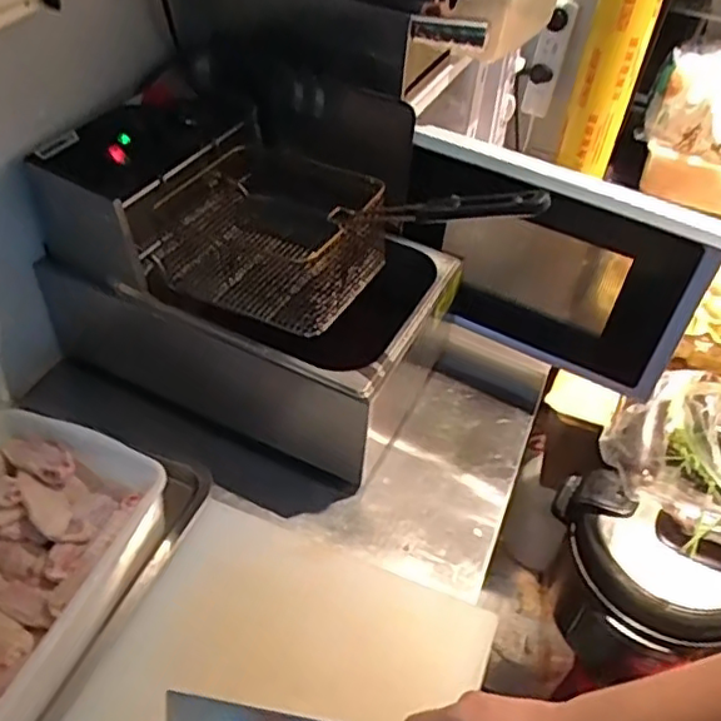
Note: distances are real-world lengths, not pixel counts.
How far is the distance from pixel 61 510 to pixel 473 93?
79.6 centimetres

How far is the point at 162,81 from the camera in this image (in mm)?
848

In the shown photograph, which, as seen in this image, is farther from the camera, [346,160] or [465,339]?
[465,339]

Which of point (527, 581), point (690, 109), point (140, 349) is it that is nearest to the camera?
point (140, 349)

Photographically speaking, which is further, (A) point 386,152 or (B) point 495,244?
(B) point 495,244

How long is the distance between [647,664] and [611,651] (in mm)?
54

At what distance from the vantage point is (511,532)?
4.540 feet

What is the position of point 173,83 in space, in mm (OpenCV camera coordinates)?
(-226, -334, 848)

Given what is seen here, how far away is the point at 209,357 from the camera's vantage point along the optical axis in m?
0.764

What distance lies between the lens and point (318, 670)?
663mm

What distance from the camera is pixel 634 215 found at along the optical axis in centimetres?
73.3

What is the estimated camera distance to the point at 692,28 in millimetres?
1101

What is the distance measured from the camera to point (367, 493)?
31.10 inches

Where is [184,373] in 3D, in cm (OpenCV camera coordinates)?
(-20.1, 1.5, 80.4)

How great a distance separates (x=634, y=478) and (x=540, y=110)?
64.4cm

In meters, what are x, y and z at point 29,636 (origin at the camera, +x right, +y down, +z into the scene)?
(-0.306, 0.255, 0.650)

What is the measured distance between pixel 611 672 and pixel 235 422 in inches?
25.66

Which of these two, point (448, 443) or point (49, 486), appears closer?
point (49, 486)

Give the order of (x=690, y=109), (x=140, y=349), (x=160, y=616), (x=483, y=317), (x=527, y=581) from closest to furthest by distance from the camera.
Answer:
(x=160, y=616) → (x=140, y=349) → (x=483, y=317) → (x=690, y=109) → (x=527, y=581)

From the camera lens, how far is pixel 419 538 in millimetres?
764

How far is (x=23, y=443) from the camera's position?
727mm

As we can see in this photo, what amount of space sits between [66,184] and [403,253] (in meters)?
0.381

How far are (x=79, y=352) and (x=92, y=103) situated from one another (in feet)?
0.986
